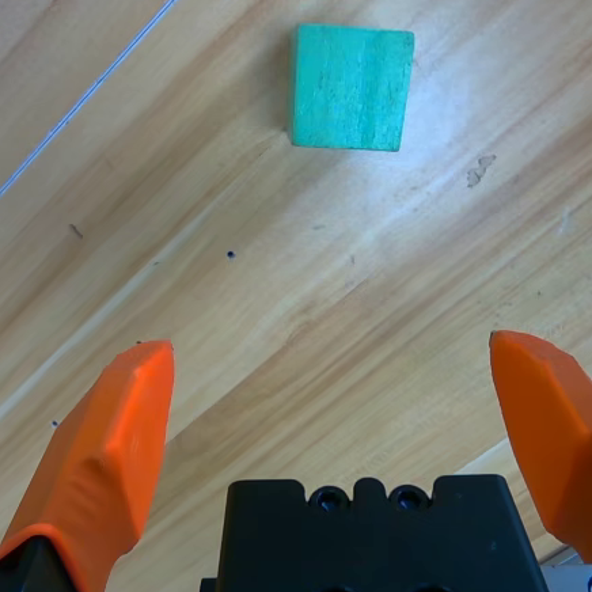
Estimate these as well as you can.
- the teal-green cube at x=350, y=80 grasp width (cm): 4.0
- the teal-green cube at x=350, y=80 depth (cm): 18.7
